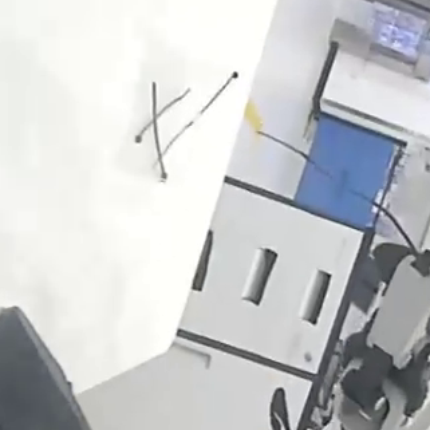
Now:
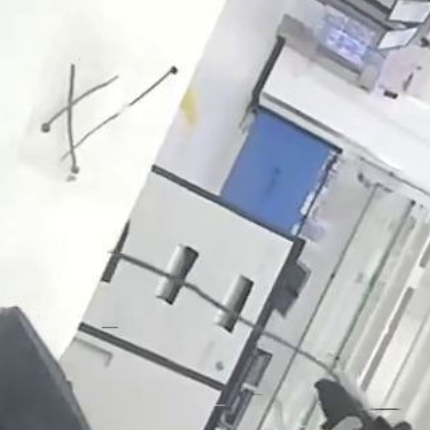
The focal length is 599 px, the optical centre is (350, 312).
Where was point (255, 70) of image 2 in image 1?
[312, 78]
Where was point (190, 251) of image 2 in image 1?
[270, 252]
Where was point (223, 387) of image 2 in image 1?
[313, 377]
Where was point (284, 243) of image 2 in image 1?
[356, 234]
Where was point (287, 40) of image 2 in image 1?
[340, 44]
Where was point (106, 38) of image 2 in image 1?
[172, 57]
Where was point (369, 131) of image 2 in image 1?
out of view
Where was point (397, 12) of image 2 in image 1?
out of view
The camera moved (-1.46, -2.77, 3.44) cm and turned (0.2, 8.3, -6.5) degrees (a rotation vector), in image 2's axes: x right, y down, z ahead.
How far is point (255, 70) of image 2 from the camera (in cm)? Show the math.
In image 1: (312, 78)
Lens distortion: small
Corrected for the turn = (312, 78) rotated by (-0.2, -8.3, 6.5) degrees = (251, 69)
Disparity in x = 251 - 255 = -4 px, too small to triangulate
Depth by eye ~ 394.4 cm
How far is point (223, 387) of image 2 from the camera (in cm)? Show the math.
In image 1: (313, 377)
Lens distortion: small
Corrected for the turn = (313, 377) rotated by (-0.2, -8.3, 6.5) degrees = (217, 371)
Disparity in y = 371 - 387 = -16 px
Pixels from centre = 371 - 312 = 59 px
Depth = (focal length * move down - pixels from centre * move ahead) / disparity = (599 * (-2.77) - 59 * 3.44) / (-16) = (-1659.23 - 202.96) / (-16) = -1862.19 / (-16) = 116.4 cm
